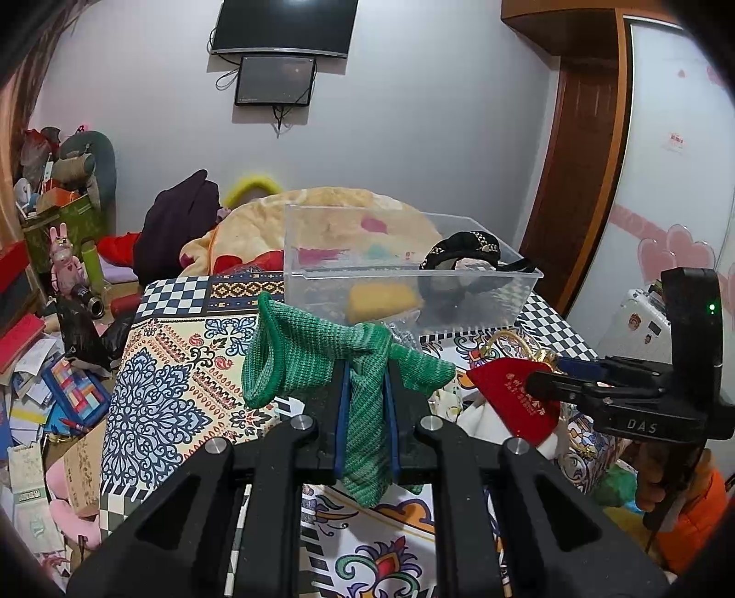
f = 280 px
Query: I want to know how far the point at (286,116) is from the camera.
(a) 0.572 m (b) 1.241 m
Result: (b) 1.241 m
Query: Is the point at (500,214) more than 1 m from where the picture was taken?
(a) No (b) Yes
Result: (b) Yes
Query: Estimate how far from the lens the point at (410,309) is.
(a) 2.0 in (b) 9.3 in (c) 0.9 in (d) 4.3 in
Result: (b) 9.3 in
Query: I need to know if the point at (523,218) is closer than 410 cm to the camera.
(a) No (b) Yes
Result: (b) Yes
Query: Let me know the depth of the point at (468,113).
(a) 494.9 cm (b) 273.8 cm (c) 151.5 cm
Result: (c) 151.5 cm
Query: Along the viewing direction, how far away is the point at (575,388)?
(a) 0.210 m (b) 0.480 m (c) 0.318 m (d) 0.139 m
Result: (d) 0.139 m
